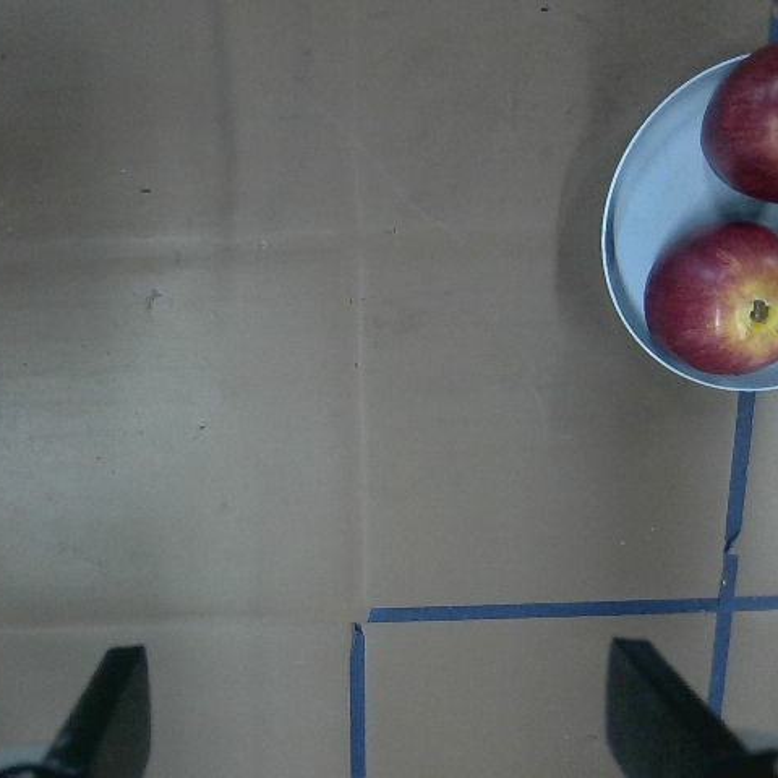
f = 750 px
<question>Relative to the gripper's current aim, how far over and up or down is the apple at (733, 290)?
a. left 19.0 cm / up 8.5 cm
b. left 19.0 cm / down 8.5 cm
c. right 19.0 cm / up 8.5 cm
d. right 19.0 cm / down 8.5 cm</question>
<answer>c. right 19.0 cm / up 8.5 cm</answer>
<question>Check the wrist cam and decide if the hand goes up or down to aim at the plate at (665, 195).
a. down
b. up</question>
<answer>b. up</answer>
<question>How far in front of the tool tip does the apple at (733, 290) sit along the tool axis, ignoring sideways offset?
a. 41.0 cm
b. 22.0 cm
c. 11.8 cm</question>
<answer>b. 22.0 cm</answer>
<question>Advance the TCP 14 cm along its approach direction: would it remain short of the plate at (665, 195)?
a. Yes
b. No</question>
<answer>a. Yes</answer>
<question>What lateral correction lines the TCP up with the plate at (665, 195)?
a. left 17.9 cm
b. right 17.9 cm</question>
<answer>b. right 17.9 cm</answer>
